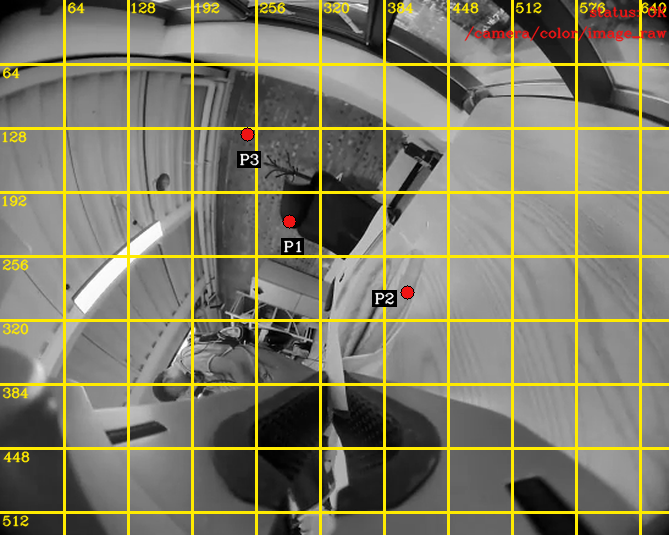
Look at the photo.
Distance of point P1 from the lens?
113 centimetres, roughly.
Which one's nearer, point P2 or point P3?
Should be point P2.
